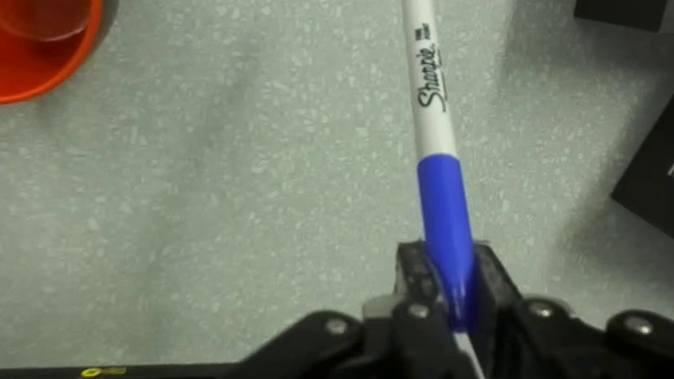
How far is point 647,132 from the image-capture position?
14.33 inches

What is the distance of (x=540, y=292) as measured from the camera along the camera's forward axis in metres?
0.395

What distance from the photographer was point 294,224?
35.4 centimetres

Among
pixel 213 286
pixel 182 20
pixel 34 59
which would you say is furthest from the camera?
pixel 213 286

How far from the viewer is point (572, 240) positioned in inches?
15.13

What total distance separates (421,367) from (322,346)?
2.1 cm

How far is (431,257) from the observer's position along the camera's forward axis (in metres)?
0.160

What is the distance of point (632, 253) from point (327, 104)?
232mm

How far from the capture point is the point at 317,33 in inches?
12.50

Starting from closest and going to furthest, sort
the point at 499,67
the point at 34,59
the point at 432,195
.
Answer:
the point at 432,195 → the point at 34,59 → the point at 499,67

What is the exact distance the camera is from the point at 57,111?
31.3 cm

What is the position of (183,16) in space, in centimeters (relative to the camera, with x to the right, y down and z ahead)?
(-7.9, -8.9, 30.6)

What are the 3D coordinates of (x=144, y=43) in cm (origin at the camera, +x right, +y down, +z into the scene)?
(-10.0, -7.6, 30.8)

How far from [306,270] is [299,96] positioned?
0.110 m

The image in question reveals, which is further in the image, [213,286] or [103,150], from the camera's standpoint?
[213,286]

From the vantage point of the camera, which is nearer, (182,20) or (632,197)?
(182,20)

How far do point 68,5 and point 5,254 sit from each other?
5.83 inches

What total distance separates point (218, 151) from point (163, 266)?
80 mm

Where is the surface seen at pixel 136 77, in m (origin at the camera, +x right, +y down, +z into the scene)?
(-0.106, -0.059, 0.313)

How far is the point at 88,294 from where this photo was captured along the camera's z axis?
0.351 meters

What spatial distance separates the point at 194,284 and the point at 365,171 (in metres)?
0.126

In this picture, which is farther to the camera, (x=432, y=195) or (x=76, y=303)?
(x=76, y=303)

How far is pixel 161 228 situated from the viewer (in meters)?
0.343
